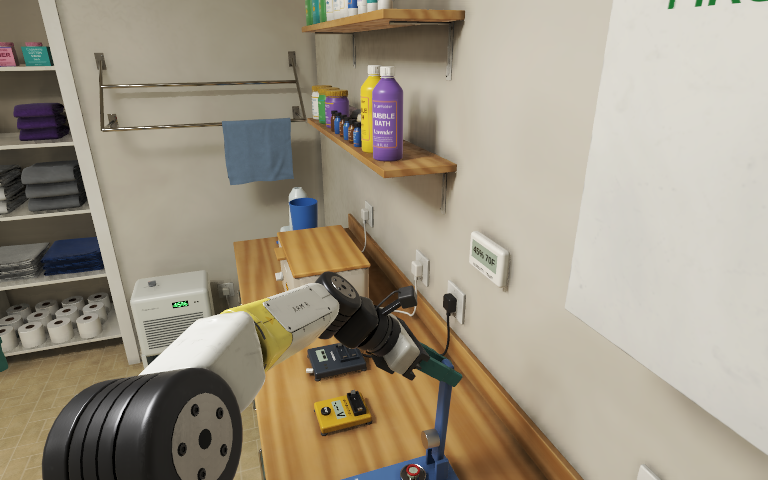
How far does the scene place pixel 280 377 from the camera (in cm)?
116.7

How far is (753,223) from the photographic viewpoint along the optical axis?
1.137 ft

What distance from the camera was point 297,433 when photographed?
1.00 metres

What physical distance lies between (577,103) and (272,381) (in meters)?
0.90

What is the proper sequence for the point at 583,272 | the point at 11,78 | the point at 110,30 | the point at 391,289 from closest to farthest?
the point at 583,272
the point at 391,289
the point at 110,30
the point at 11,78

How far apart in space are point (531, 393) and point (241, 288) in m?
1.03

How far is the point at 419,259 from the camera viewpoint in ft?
4.50

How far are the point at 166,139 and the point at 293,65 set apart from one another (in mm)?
708

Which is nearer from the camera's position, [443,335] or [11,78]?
[443,335]

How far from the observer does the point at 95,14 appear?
2.02 meters

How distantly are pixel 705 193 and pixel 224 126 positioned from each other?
6.626 ft

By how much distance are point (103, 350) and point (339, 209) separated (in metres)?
1.66

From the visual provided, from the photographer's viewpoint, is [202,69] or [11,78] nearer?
[202,69]

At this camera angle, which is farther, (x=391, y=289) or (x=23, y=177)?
(x=23, y=177)

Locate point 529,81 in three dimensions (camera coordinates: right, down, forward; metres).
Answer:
(0.248, -0.270, 0.809)

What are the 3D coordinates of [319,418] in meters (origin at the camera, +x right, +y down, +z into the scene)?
(-0.137, 0.379, 1.008)

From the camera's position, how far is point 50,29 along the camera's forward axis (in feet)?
6.50

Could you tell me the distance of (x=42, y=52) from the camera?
212.1 centimetres

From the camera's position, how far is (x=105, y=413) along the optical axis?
0.32m

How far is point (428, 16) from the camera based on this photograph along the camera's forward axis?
0.95 meters

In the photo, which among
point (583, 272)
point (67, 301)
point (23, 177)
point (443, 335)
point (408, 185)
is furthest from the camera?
point (67, 301)

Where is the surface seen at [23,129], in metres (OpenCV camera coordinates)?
(-1.742, -0.534, 2.296)

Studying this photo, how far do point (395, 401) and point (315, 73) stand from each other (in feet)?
6.00
